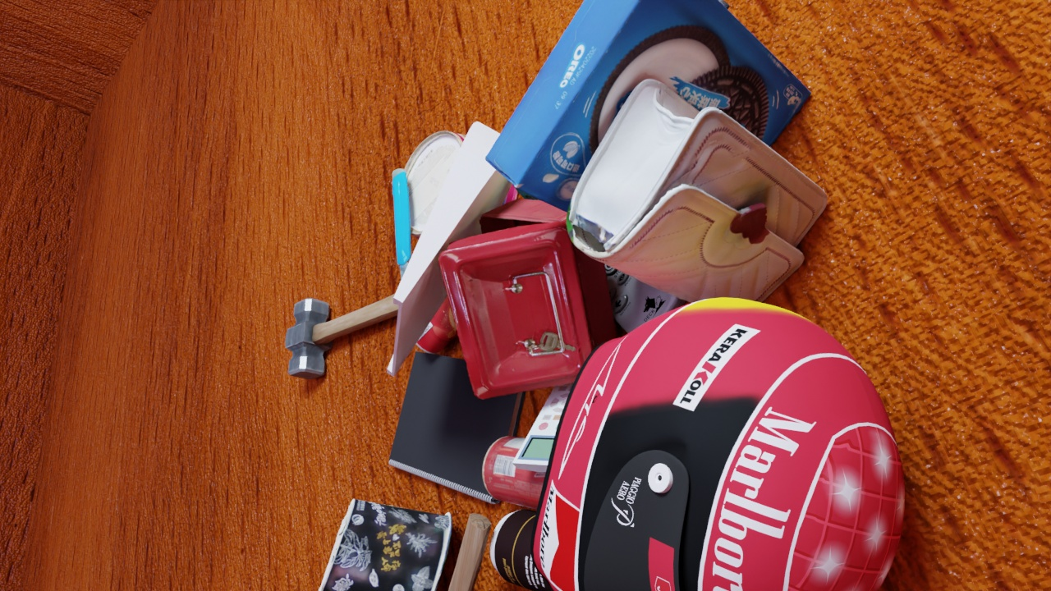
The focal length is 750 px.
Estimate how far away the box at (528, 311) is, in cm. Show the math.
Edges: (504, 205), (554, 387)
Actual size ≈ 18.7 cm
Size in the image = √((554 - 504)² + (387 - 205)²) = 189 px
Distance from the camera = focal length · actual size / size in the image = 750 · 18.7 / 189 = 74.2 cm
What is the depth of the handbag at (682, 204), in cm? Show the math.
Edges: (588, 162), (803, 261)
Actual size ≈ 19.0 cm
Size in the image = √((803 - 588)² + (261 - 162)²) = 237 px
Distance from the camera = focal length · actual size / size in the image = 750 · 19.0 / 237 = 60.1 cm
